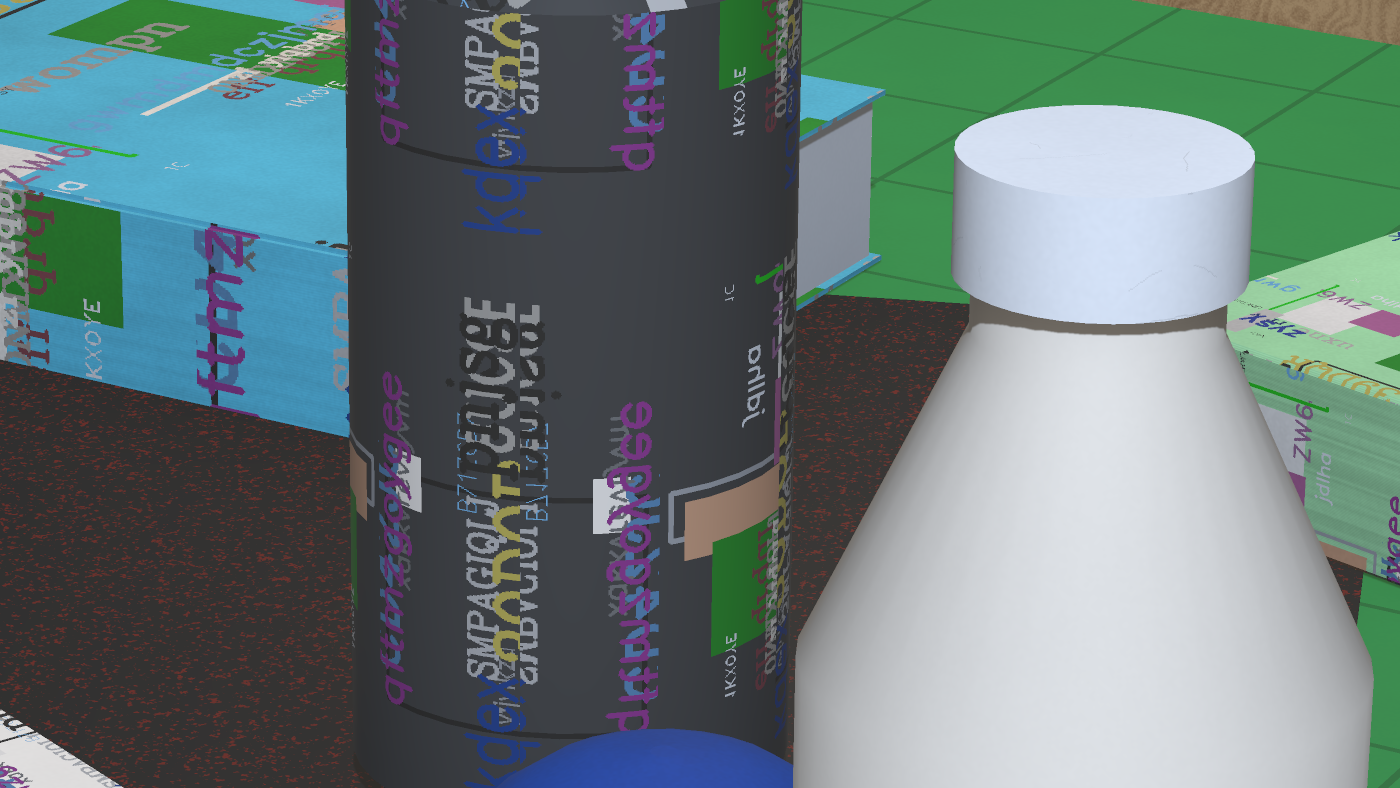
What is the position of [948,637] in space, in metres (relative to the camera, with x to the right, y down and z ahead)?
(0.025, 0.024, 0.532)

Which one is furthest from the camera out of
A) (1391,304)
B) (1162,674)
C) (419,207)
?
(1391,304)

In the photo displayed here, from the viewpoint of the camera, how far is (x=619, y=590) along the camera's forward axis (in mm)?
780

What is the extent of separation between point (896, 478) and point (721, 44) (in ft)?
0.725

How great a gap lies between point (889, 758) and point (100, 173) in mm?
474

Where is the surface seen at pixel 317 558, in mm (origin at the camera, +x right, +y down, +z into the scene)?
(-65, 28, 905)

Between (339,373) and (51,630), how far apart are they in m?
0.099

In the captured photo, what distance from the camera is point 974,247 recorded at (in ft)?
1.743

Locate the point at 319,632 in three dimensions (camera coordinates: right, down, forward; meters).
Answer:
(-0.062, 0.039, 0.876)

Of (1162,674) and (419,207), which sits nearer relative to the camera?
(1162,674)

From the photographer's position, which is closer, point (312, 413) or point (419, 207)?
point (419, 207)

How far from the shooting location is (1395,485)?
35.19 inches

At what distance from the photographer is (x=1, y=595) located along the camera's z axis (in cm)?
88.8

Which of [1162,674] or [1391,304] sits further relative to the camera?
[1391,304]

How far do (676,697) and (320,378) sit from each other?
18.6cm

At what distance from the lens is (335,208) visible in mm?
968

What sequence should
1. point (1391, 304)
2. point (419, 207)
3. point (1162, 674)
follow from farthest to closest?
1. point (1391, 304)
2. point (419, 207)
3. point (1162, 674)

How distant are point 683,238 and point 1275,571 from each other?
0.784 feet

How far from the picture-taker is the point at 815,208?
102.6 cm

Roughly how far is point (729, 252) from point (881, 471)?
181 mm

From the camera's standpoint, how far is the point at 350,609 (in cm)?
88.5

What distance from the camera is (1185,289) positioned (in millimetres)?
527

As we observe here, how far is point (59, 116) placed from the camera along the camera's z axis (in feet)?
3.335
